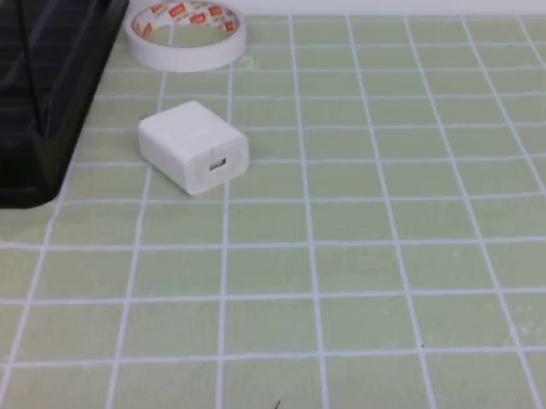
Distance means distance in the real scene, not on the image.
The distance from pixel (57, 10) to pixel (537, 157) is 37.4 cm.
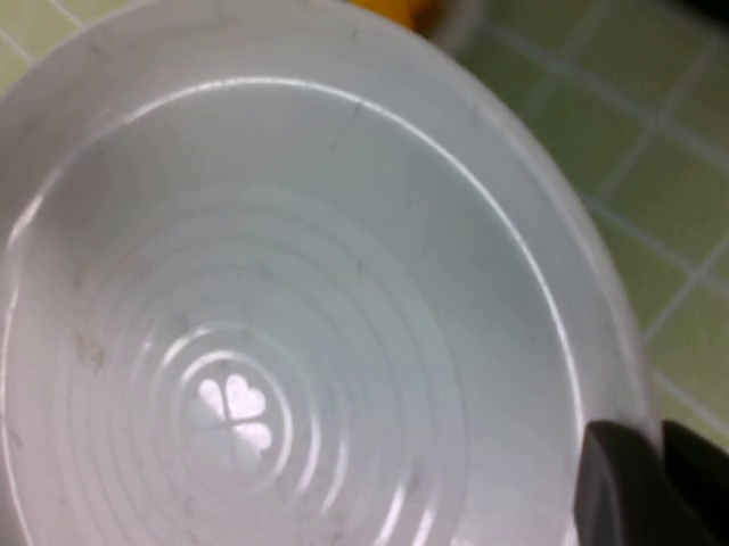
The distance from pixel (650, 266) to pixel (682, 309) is 2.0 cm.
